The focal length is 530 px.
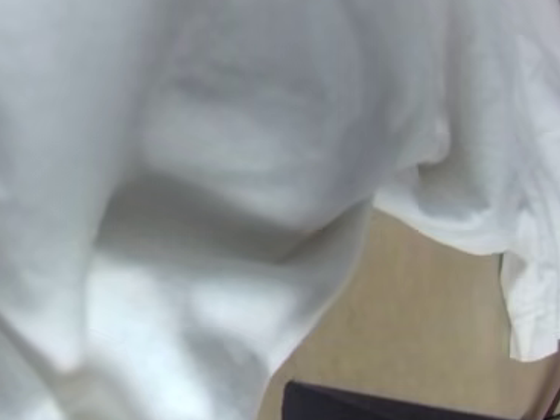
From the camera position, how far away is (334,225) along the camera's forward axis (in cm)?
17.3

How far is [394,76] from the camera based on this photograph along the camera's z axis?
20.5 centimetres

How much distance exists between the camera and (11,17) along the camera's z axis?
11.3 centimetres

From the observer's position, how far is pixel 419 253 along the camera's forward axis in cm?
23.5

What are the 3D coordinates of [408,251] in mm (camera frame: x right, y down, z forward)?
(58, 17, 229)

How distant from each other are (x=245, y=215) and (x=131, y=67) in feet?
0.165

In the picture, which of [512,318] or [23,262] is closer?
[23,262]

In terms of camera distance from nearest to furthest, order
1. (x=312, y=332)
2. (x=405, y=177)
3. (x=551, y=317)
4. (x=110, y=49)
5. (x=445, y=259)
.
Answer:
1. (x=110, y=49)
2. (x=312, y=332)
3. (x=405, y=177)
4. (x=445, y=259)
5. (x=551, y=317)

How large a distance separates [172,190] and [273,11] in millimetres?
76

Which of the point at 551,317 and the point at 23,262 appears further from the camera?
the point at 551,317

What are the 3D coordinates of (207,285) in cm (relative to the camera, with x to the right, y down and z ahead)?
(-1.8, 1.8, 12.7)

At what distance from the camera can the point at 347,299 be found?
0.200 m

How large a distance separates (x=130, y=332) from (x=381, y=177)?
115mm

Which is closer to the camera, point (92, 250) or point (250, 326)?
point (92, 250)

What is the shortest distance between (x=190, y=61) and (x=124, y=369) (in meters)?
0.085

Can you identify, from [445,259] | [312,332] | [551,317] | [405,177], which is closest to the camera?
[312,332]

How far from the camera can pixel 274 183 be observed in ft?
0.515

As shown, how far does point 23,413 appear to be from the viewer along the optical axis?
0.100 m

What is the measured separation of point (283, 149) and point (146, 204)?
50 millimetres

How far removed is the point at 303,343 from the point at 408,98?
0.106 metres

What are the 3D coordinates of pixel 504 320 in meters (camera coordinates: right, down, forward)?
(0.145, 0.064, 0.307)

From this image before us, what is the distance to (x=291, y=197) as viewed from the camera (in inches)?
6.31

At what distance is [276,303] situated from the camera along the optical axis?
0.461 ft
